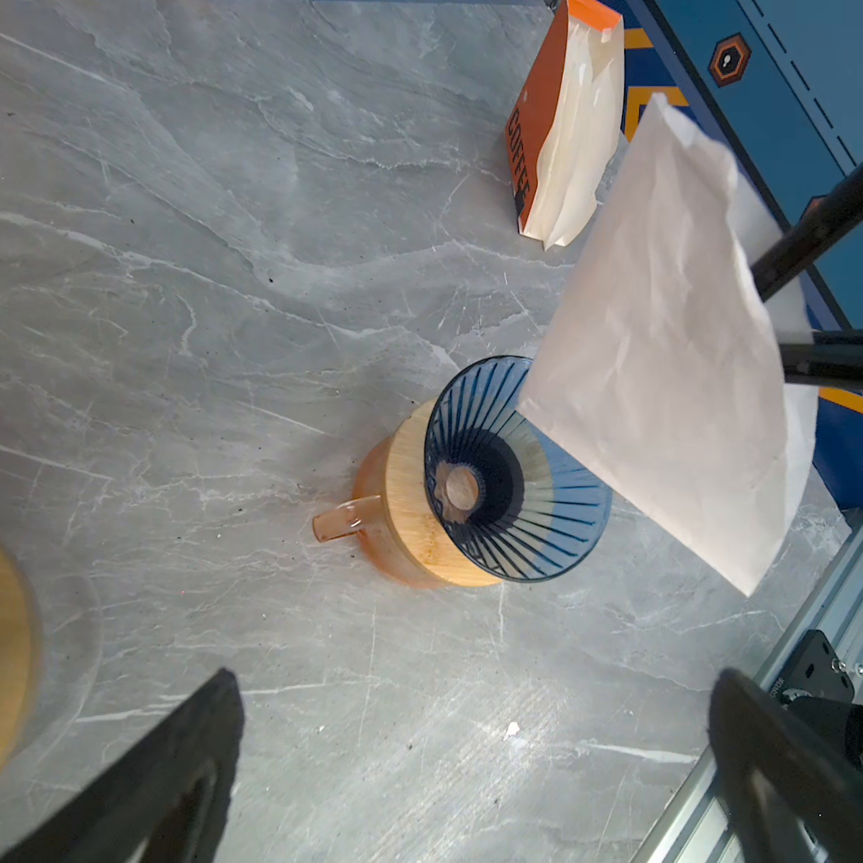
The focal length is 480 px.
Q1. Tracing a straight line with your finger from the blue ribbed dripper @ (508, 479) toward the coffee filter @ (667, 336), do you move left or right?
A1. right

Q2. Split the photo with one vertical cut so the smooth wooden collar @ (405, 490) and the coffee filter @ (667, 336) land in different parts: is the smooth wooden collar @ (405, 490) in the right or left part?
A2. left

